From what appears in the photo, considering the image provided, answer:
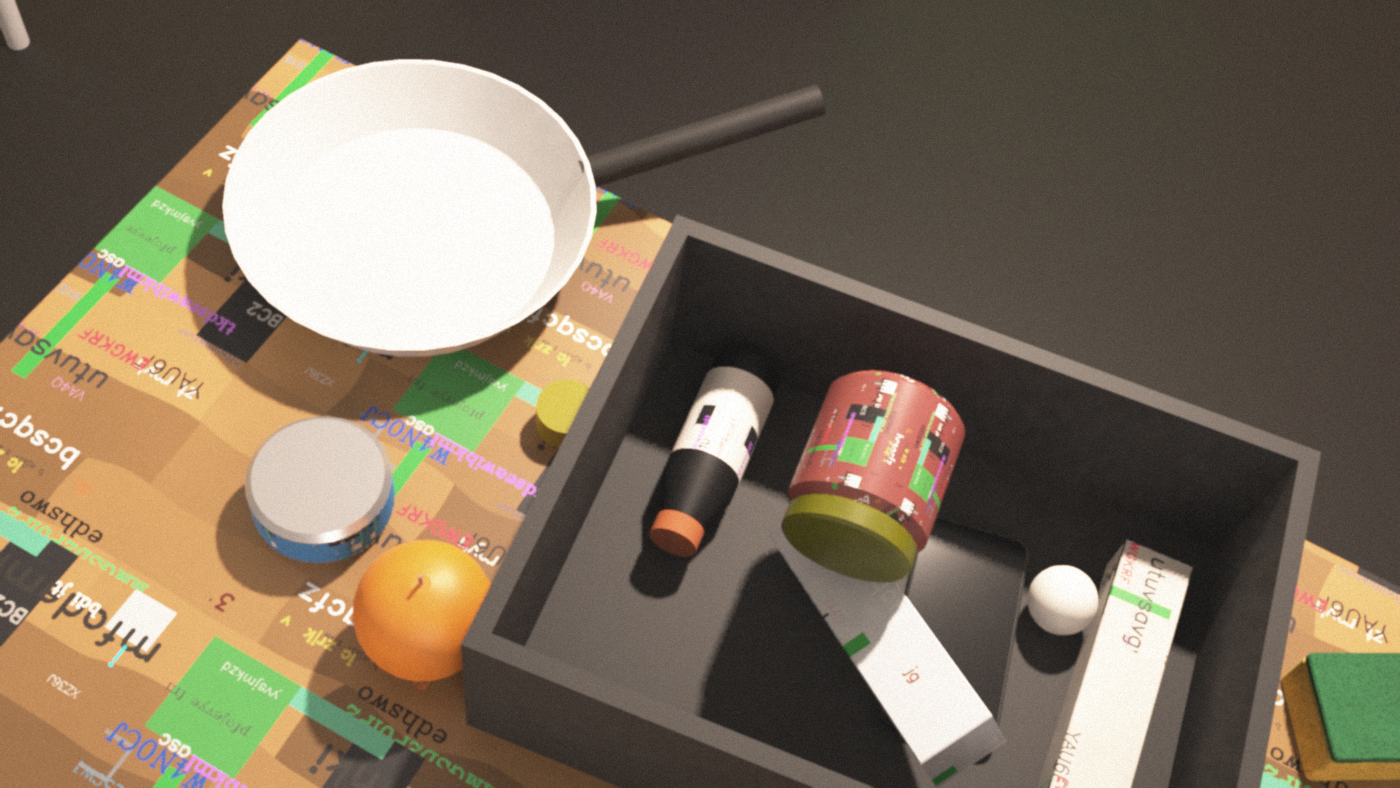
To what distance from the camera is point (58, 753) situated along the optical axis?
0.842m

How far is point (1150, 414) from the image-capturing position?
898 millimetres

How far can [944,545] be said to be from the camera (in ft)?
3.127

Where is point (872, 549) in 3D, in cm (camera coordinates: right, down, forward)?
(9.3, 8.4, 82.8)

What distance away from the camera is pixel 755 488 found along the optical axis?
0.969 meters

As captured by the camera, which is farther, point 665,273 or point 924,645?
point 665,273

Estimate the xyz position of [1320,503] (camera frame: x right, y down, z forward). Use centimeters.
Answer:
(76.6, 13.5, 190.1)

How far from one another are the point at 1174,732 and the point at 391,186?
62.0 cm

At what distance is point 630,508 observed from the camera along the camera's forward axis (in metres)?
0.953

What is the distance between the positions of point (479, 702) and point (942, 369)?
339mm

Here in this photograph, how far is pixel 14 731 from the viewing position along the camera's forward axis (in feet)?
2.774

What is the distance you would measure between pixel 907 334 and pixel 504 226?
0.986ft

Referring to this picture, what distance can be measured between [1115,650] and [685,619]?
9.91 inches

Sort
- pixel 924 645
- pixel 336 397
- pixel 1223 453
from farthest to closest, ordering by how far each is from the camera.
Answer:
pixel 336 397 → pixel 1223 453 → pixel 924 645

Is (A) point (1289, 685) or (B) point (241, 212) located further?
(B) point (241, 212)

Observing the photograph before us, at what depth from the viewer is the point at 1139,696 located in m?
0.882

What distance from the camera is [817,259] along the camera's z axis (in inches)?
79.33
